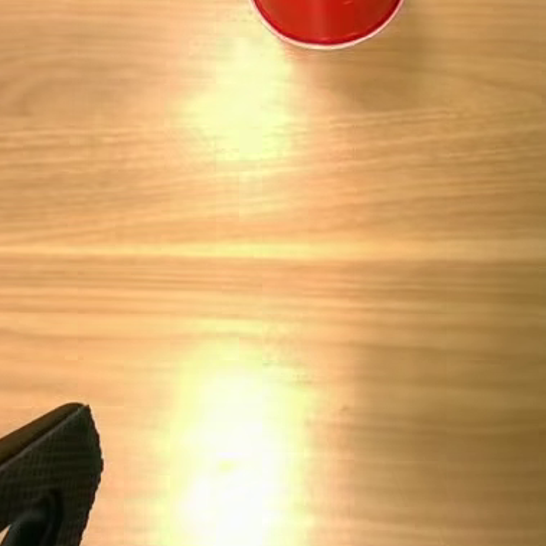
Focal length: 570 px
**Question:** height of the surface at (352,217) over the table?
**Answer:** about 0.0in

